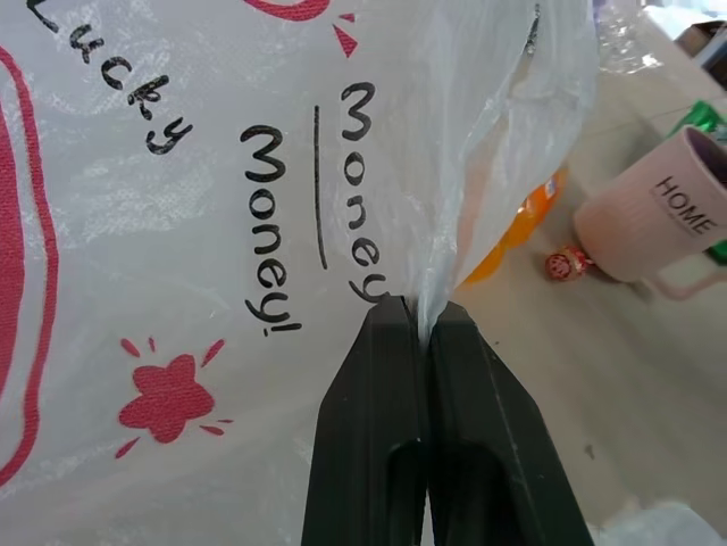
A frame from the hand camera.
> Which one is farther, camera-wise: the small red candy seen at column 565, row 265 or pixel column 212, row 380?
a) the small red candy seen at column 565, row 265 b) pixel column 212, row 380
a
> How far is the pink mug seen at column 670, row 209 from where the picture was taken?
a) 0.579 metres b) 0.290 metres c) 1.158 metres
b
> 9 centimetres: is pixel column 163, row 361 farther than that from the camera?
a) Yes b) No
a
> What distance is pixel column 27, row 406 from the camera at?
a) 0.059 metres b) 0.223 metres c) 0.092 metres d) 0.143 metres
d
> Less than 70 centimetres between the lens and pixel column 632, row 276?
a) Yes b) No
a
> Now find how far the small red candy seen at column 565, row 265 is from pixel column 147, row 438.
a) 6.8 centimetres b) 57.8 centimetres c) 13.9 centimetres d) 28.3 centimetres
d
